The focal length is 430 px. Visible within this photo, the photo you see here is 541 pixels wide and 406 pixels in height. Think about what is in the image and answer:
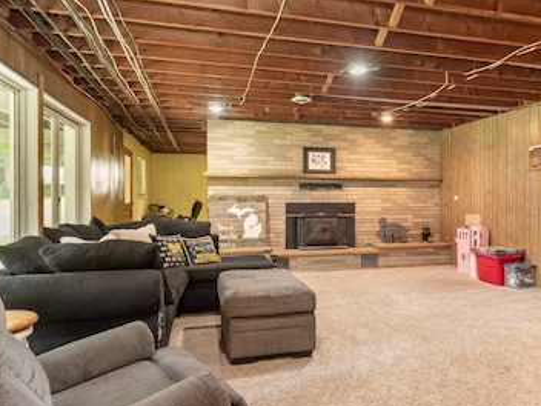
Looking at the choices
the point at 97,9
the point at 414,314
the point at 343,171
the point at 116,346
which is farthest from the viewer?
the point at 343,171

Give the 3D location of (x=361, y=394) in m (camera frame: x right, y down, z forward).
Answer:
(0.55, 1.11, 2.46)

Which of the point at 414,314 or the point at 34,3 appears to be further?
the point at 414,314

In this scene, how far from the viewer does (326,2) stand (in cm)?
302

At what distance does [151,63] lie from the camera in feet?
14.6

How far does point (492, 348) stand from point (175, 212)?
32.3ft

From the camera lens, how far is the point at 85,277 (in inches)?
109

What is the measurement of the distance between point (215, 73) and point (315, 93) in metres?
1.26

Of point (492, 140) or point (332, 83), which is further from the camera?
point (492, 140)

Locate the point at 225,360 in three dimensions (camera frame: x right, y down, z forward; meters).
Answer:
(-0.29, 1.11, 3.14)

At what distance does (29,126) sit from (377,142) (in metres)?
5.07

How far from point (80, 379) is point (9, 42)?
282cm

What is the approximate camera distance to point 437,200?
7429 mm

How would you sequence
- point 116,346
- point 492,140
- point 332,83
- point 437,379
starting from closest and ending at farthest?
point 116,346, point 437,379, point 332,83, point 492,140

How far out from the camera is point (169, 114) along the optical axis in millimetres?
7032

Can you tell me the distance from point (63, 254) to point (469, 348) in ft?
9.49

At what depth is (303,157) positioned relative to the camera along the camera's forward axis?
23.3ft

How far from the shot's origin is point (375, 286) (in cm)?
547

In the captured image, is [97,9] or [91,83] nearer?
[97,9]

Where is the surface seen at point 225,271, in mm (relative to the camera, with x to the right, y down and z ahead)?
(-397, 655, 4252)

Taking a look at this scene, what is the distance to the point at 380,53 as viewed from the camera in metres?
3.82

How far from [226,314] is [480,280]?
4.10 meters

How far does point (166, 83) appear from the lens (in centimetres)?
519
